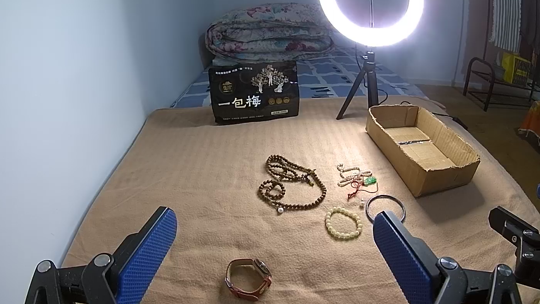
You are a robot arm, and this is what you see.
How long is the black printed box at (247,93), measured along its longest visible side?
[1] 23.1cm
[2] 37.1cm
[1] 23.1cm
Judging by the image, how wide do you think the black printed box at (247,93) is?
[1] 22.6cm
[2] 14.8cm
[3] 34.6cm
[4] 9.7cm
[2] 14.8cm
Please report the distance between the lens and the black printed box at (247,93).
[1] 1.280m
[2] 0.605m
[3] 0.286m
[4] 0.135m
[2] 0.605m
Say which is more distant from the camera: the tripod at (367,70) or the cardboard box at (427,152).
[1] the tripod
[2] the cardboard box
[1] the tripod
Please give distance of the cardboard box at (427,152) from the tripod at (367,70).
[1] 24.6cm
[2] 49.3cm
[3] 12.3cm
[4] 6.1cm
[1] 24.6cm
